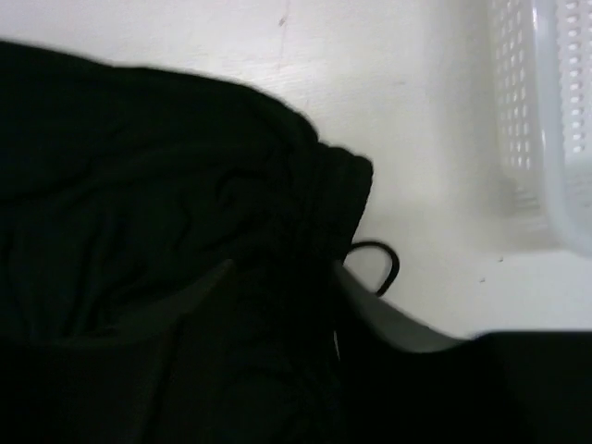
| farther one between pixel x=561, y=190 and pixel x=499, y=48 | Pixel x=499, y=48 |
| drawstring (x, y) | x=395, y=264 |
